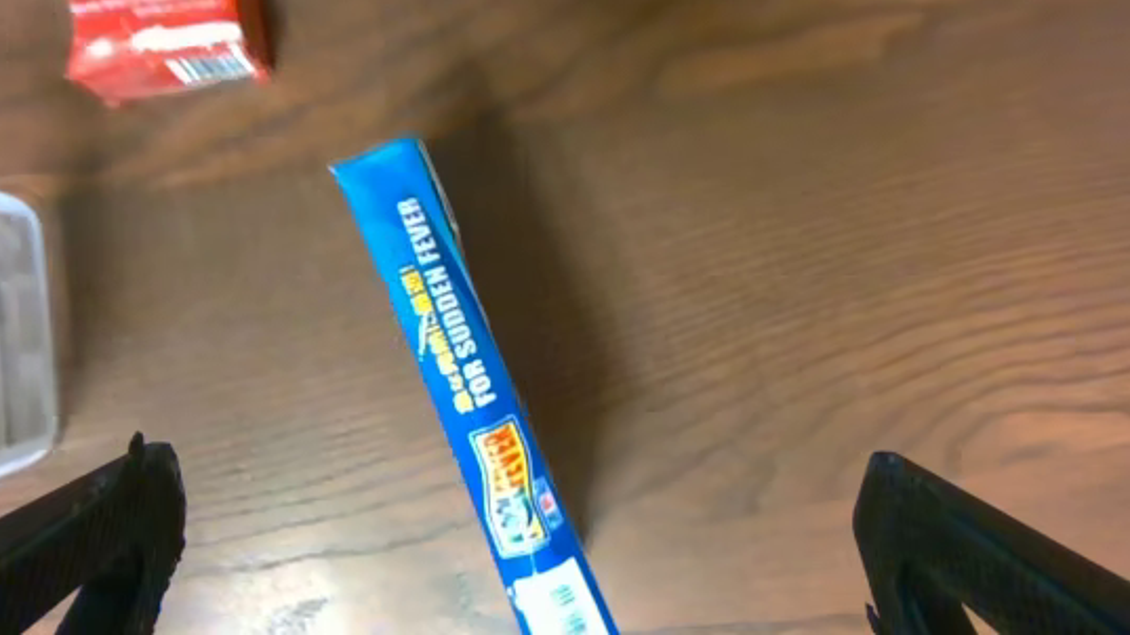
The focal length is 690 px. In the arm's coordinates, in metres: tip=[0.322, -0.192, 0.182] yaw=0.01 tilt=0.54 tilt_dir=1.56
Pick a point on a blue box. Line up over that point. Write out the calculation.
Blue box: pixel (463, 383)
Going straight down, the gripper lands at: (512, 420)
Offset right in the picture ≈ -0.013 m
Offset up in the picture ≈ 0.010 m
Picture right, in the arm's axes = (cos(yaw), sin(yaw)) = (cos(0.01), sin(0.01)) = (1.000, 0.010)
Picture up, in the arm's axes = (-sin(yaw), cos(yaw)) = (-0.010, 1.000)
Move = offset right × picture right + offset up × picture up = -0.013 × (1.000, 0.010) + 0.010 × (-0.010, 1.000) = (-0.013, 0.010) m
Goal = tip + move = (0.322, -0.192) + (-0.013, 0.010) = (0.309, -0.182) m
Length of the move = √((-0.013)² + 0.010²) = 0.016 m
Lined up already (within 0.02 m)? 0.016 < 0.02, so yes
